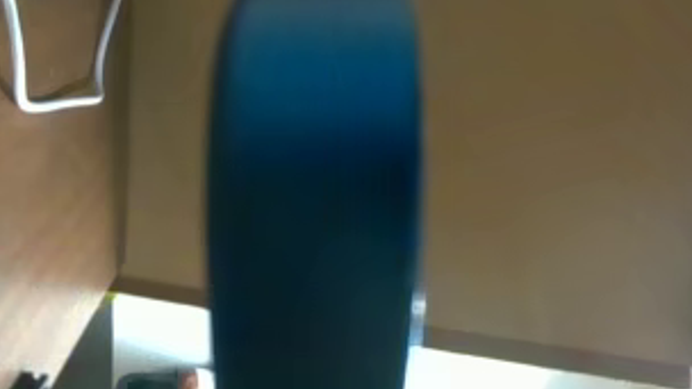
**Say whether pixel (53, 153) is located less than 50cm from the camera that shot this.**
No.

**Say whether pixel (196, 358) is located less than 100cm from the camera that shot this.**
No.

**Say whether pixel (588, 3) is located less than 30cm from the camera that shot this.**
No.

**Say whether pixel (85, 160) is located less than 130cm from the camera that shot this.**
Yes.

**Say whether pixel (520, 328) is located less than 60cm from the camera that shot this.**
No.

